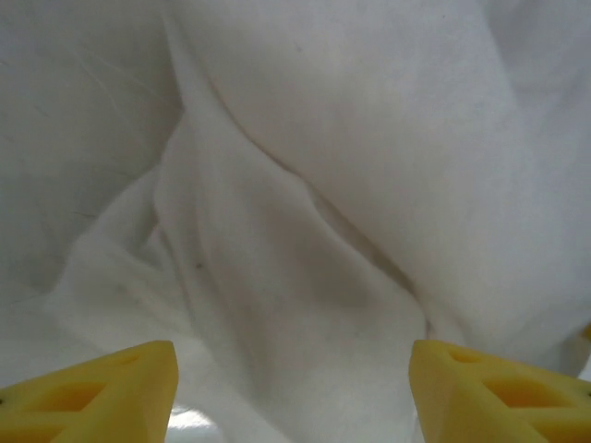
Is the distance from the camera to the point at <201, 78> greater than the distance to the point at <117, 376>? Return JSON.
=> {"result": true}
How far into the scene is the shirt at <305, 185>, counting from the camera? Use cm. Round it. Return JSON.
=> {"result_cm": 13}
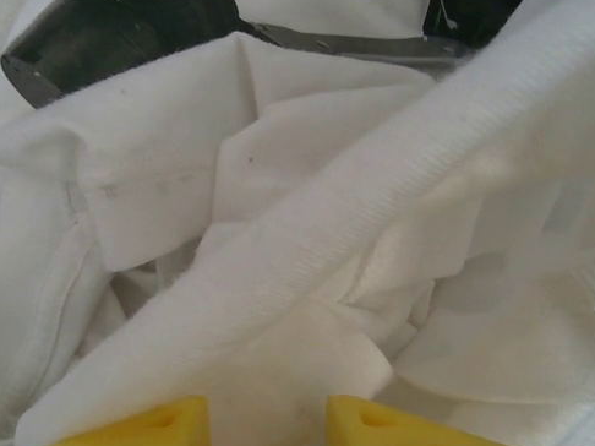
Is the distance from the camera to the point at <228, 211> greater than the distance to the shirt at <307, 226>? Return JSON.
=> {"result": true}
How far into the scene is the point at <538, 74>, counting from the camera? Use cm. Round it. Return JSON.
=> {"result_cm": 7}
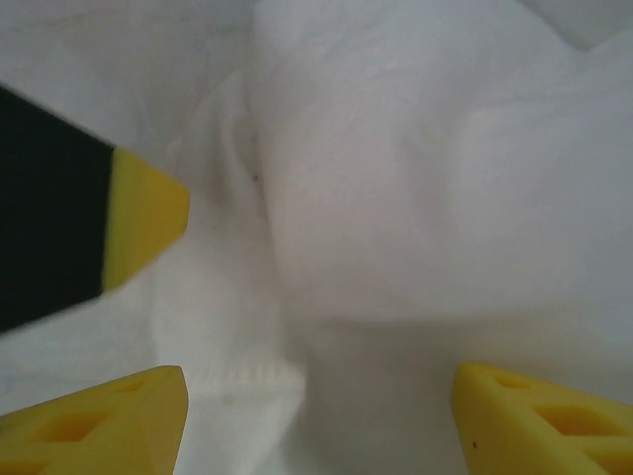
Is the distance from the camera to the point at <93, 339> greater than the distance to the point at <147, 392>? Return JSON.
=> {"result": true}
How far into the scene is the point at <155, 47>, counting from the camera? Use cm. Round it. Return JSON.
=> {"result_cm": 25}
